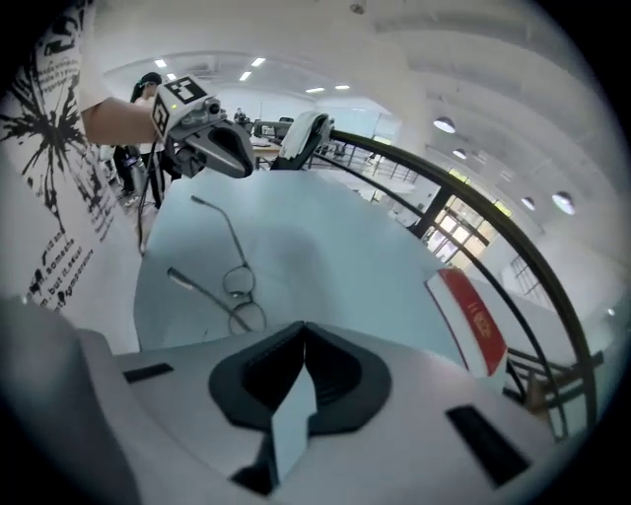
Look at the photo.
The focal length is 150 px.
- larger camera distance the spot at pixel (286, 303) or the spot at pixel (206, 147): the spot at pixel (286, 303)
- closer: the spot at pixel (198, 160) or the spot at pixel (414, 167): the spot at pixel (198, 160)
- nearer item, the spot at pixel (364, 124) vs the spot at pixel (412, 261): the spot at pixel (412, 261)
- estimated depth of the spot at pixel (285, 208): 46.3 cm
